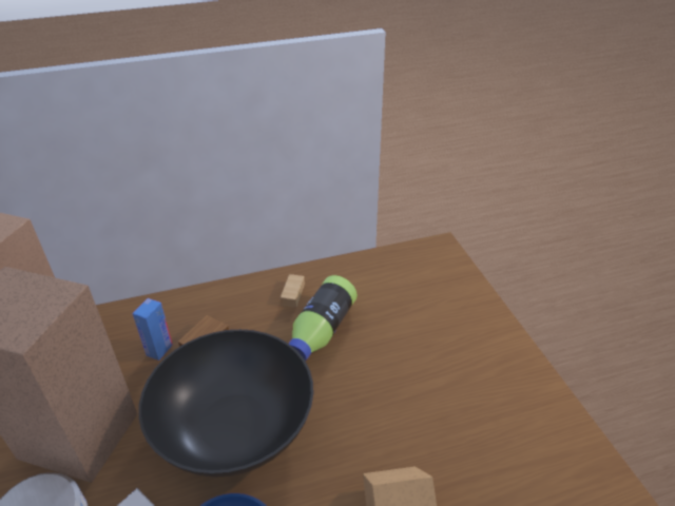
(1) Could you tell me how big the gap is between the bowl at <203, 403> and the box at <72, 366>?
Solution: 2.2cm.
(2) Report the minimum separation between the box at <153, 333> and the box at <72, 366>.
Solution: 8.0cm.
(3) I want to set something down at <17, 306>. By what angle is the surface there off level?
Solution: 0°.
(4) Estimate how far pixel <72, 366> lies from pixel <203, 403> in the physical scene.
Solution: 18.3cm.
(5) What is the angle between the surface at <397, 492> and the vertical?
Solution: 53°.
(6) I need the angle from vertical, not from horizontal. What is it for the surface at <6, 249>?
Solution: 0°.
